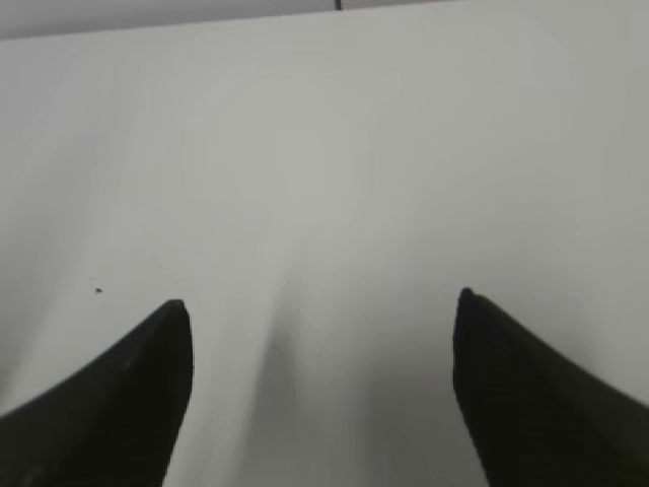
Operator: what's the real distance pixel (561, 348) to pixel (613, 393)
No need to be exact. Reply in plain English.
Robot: Looks like 9 cm.
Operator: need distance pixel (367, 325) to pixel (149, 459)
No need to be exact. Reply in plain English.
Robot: My estimate is 10 cm.
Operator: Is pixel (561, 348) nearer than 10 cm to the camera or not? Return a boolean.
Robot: false
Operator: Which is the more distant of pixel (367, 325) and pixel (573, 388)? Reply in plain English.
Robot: Pixel (367, 325) is farther.
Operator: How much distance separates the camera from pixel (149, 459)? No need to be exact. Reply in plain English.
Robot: Pixel (149, 459) sits about 10 cm away.
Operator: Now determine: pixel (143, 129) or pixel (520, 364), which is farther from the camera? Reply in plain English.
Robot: Pixel (143, 129) is deeper.
